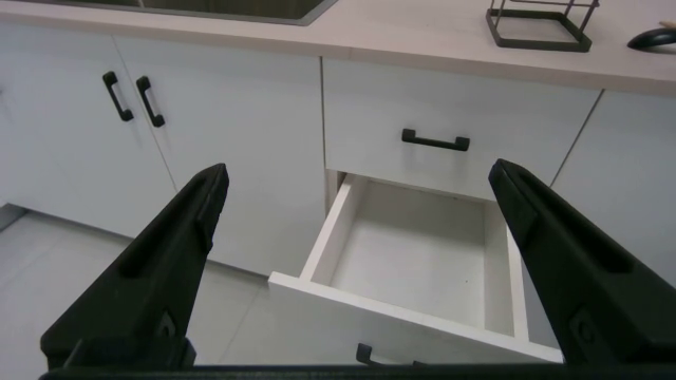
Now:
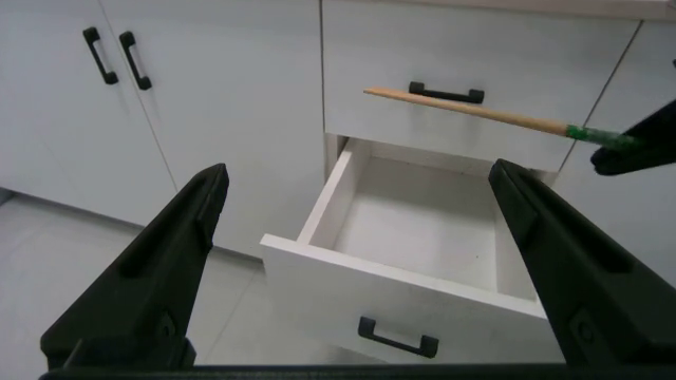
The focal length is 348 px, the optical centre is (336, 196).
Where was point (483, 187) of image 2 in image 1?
[472, 213]
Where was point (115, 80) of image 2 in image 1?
[130, 117]
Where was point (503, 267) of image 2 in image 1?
[489, 293]
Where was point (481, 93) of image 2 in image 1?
[466, 140]
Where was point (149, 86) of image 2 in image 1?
[162, 123]
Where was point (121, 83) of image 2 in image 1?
[136, 120]
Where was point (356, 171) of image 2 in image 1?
[355, 202]
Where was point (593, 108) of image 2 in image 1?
[567, 156]
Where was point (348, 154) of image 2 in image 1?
[347, 188]
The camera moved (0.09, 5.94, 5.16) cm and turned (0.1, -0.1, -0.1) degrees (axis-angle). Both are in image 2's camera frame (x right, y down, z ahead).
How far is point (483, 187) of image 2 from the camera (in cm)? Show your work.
Same point in image 1: (472, 213)
Lens distortion: small
Corrected for the turn = (472, 213) rotated by (-0.1, 0.1, 0.1) degrees = (473, 214)
Parallax in y = 214 - 187 = 27 px
Pixels from centre = 214 - 196 = 18 px
Depth = (focal length * move down - pixels from centre * move ahead) / parallax = (348 * 5.94 - 18 * 5.16) / 27 = (2067.12 - 92.88) / 27 = 1974.24 / 27 = 73.1 cm
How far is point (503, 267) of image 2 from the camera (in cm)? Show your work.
Same point in image 1: (489, 293)
Lens distortion: small
Corrected for the turn = (489, 293) rotated by (-0.1, 0.1, 0.1) degrees = (490, 294)
Parallax in y = 294 - 267 = 27 px
Pixels from centre = 294 - 196 = 98 px
Depth = (focal length * move down - pixels from centre * move ahead) / parallax = (348 * 5.94 - 98 * 5.16) / 27 = (2067.12 - 505.68) / 27 = 1561.44 / 27 = 57.8 cm
